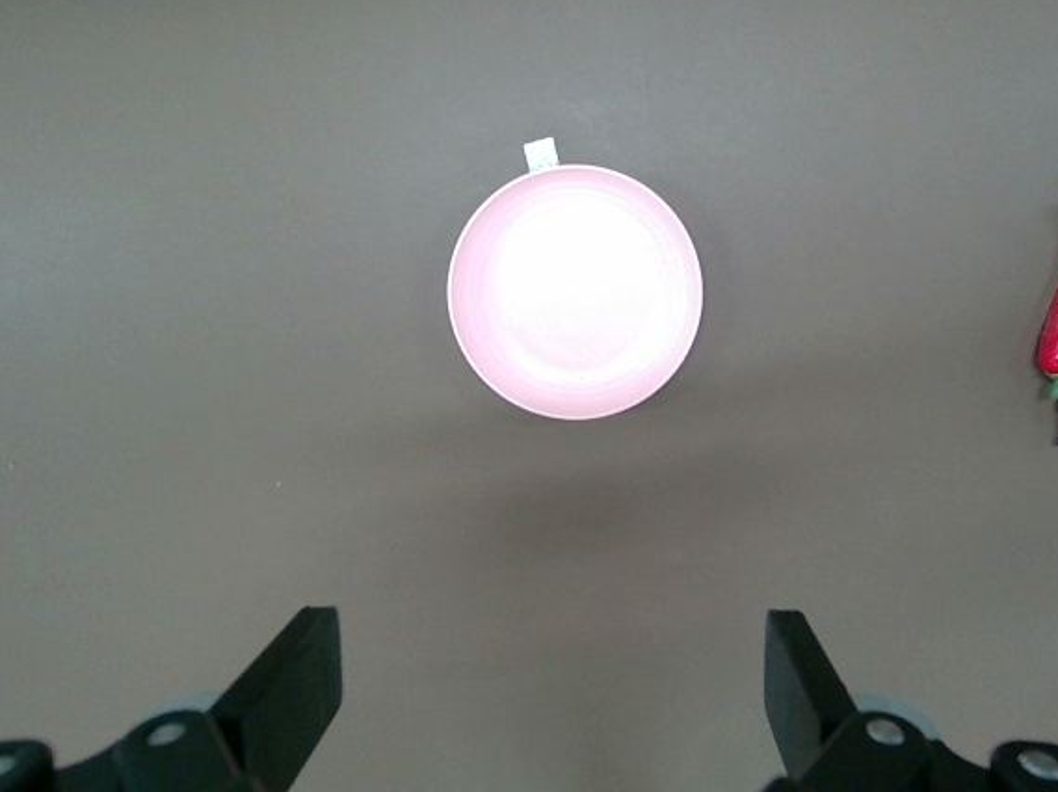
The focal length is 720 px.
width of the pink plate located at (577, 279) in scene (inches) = 8
